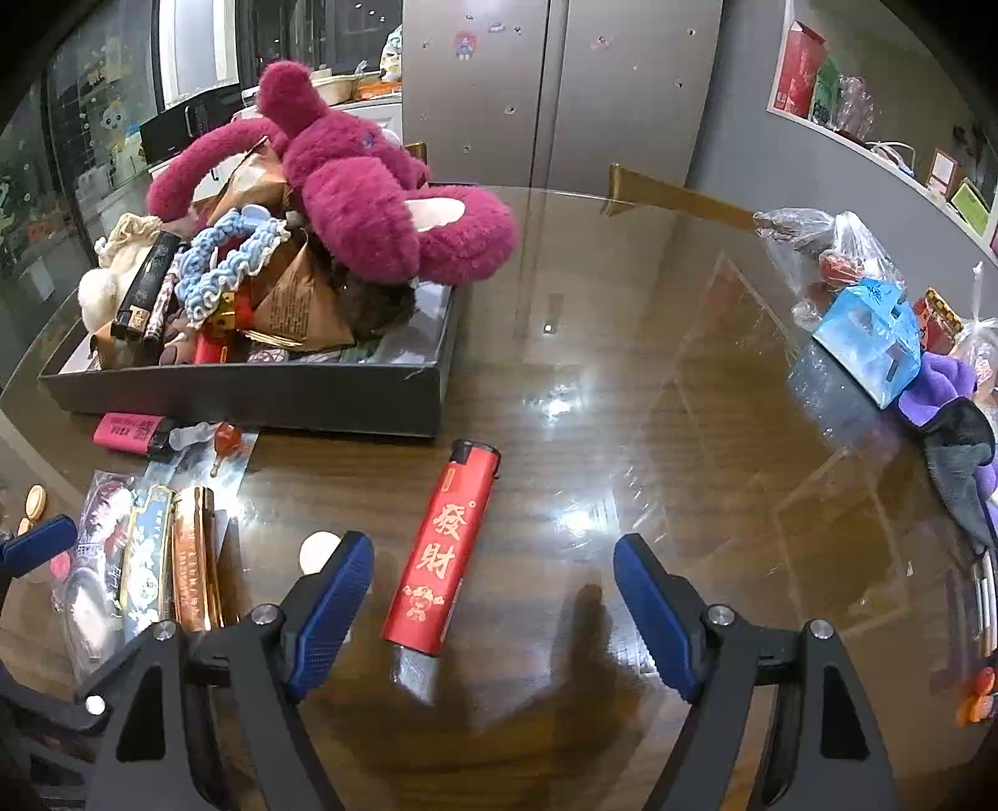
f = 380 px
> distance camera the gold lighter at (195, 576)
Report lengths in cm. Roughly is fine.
10 cm
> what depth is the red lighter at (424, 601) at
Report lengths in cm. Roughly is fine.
11 cm
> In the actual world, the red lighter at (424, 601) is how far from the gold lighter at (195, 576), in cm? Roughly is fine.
9 cm
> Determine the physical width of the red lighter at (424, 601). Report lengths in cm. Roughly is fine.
2 cm
